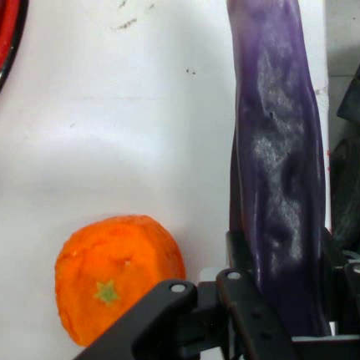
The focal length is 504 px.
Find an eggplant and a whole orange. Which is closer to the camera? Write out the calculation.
Eggplant: pixel (277, 175), depth ≈ 17.6 cm
Whole orange: pixel (119, 276), depth ≈ 20.3 cm
Compare the depths: 17.6 < 20.3
Closer: eggplant
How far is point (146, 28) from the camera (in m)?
0.265
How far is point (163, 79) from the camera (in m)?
0.263
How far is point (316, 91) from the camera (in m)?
0.267
